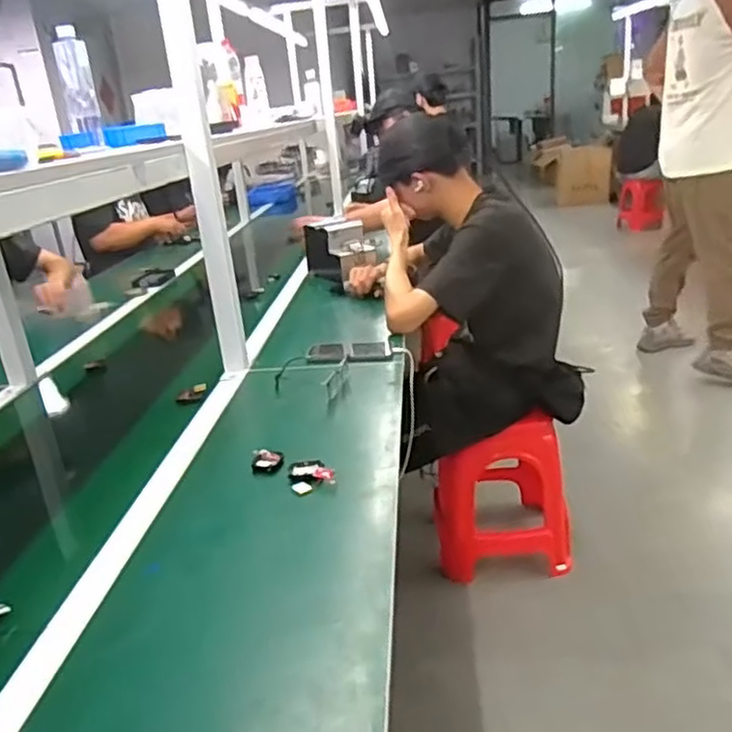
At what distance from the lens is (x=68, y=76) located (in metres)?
1.226

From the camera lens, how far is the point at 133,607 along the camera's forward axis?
2.107ft

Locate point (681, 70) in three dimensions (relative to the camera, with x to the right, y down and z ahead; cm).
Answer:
(103.3, -97.1, 229.1)

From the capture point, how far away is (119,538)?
2.432ft

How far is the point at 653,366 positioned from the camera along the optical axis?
260.1cm

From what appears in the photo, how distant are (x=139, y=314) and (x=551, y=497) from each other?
1590 mm

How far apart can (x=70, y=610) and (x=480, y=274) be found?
1.031 meters

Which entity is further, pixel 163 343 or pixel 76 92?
pixel 163 343

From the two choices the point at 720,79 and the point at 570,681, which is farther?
the point at 720,79

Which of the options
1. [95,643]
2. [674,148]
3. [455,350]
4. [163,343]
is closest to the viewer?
[95,643]

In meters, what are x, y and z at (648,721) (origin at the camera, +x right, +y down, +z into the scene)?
(0.478, 0.603, 1.151)

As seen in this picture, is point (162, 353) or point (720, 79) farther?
point (162, 353)

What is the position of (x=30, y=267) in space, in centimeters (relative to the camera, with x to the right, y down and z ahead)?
(-84.8, -24.9, 168.6)

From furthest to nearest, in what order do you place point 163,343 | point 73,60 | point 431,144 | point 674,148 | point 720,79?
point 163,343
point 674,148
point 720,79
point 431,144
point 73,60

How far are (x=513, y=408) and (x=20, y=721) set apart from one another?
1139 mm

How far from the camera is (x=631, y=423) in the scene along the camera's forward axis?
235.0 cm

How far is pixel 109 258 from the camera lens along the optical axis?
92.50 inches

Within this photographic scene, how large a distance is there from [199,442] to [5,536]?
89.1 cm

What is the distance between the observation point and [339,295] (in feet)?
5.248

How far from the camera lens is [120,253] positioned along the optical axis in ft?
7.706

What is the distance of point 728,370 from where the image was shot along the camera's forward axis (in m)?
2.328

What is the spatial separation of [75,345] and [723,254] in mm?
1998

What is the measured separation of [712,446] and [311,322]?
1.415 m
